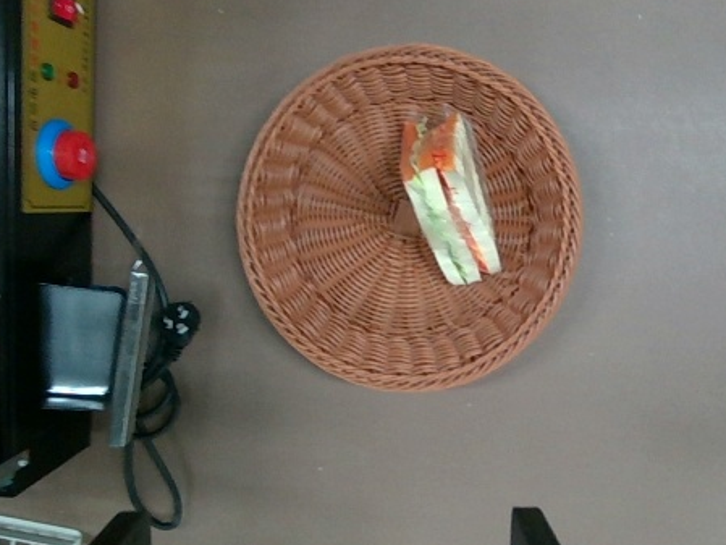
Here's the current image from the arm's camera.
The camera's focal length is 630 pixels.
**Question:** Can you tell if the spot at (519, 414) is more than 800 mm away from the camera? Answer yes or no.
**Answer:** no

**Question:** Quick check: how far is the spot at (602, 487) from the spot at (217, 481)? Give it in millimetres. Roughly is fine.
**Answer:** 371 mm

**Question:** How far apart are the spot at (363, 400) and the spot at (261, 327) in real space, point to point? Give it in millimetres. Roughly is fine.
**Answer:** 119 mm

